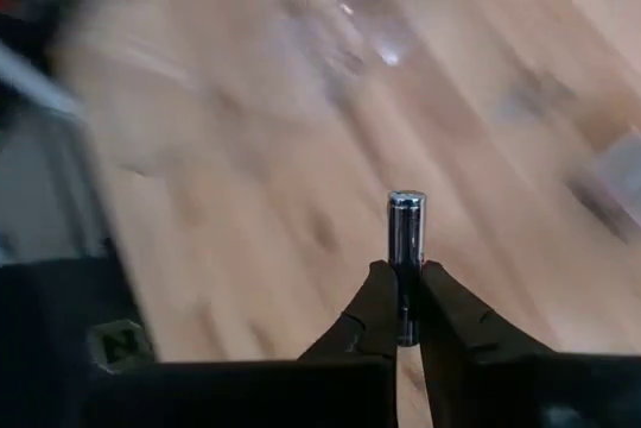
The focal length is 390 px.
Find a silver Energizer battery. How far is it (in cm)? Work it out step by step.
Position in the image: (406, 207)
Edges: (407, 192), (407, 345)
Apparent span = 345 - 192 = 153 px
Actual span ≈ 3.8 cm
Distance from the camera = focal length × actual span / apparent span = 390 × 3.8 / 153 = 9.7 cm
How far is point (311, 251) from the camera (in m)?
0.325
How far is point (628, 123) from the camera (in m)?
0.228
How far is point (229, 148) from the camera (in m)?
0.370
